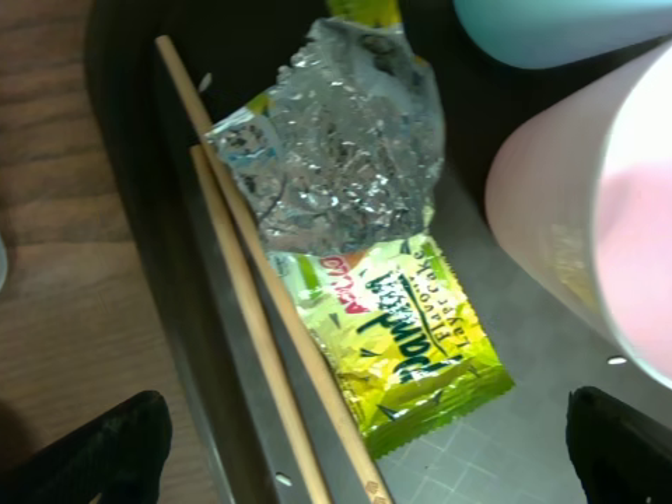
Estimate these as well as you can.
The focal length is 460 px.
Prompt: Distance, the surface at (25, 325) to the surface at (207, 314)?
Response: 63 mm

Prompt: The surface at (207, 314) is it farther from camera than the surface at (151, 436)?
Response: Yes

Prompt: Could you work out the distance between the surface at (382, 248) and the surface at (151, 436)?
Response: 87 mm

Prompt: The surface at (382, 248) is how far from the camera?
Response: 150 mm

Prompt: I wonder if the surface at (25, 325) is further away from the camera than the surface at (237, 177).
Response: Yes

